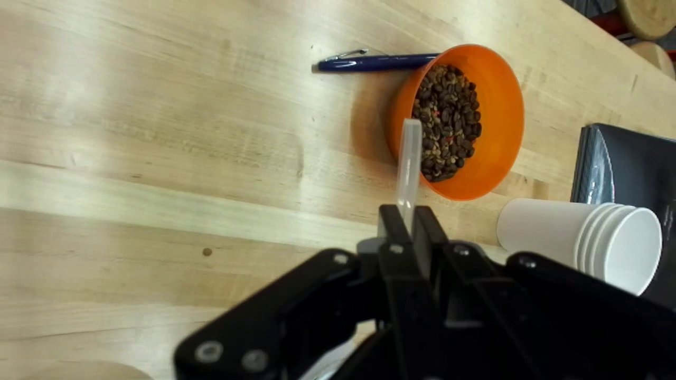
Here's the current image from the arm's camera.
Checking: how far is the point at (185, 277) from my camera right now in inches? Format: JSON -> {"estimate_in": 10.5}
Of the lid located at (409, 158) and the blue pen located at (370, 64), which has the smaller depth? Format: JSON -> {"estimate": "lid"}
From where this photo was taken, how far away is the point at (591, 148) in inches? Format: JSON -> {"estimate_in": 17.1}
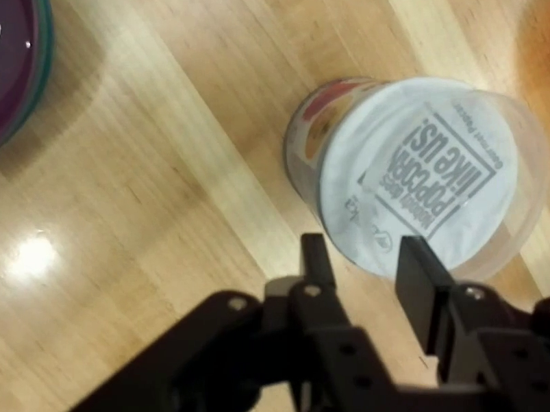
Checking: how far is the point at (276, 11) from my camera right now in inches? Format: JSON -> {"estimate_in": 9.8}
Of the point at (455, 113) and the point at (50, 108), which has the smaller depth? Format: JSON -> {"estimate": "point at (455, 113)"}
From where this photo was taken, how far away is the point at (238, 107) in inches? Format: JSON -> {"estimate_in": 10.2}
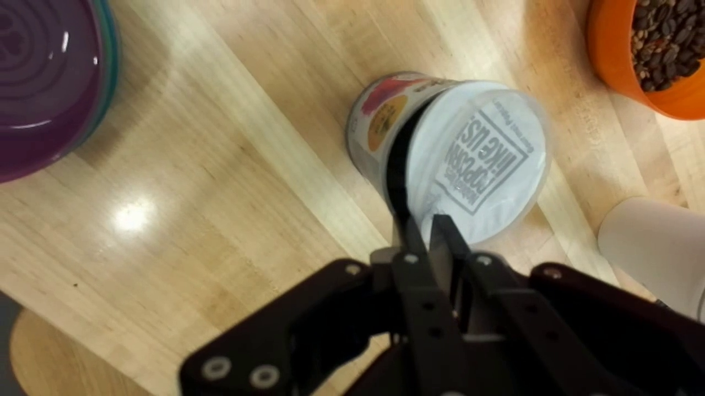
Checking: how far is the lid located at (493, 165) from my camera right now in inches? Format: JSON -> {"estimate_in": 7.0}
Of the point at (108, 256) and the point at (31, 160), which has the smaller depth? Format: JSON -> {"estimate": "point at (31, 160)"}
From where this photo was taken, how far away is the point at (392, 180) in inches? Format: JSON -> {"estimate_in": 6.9}
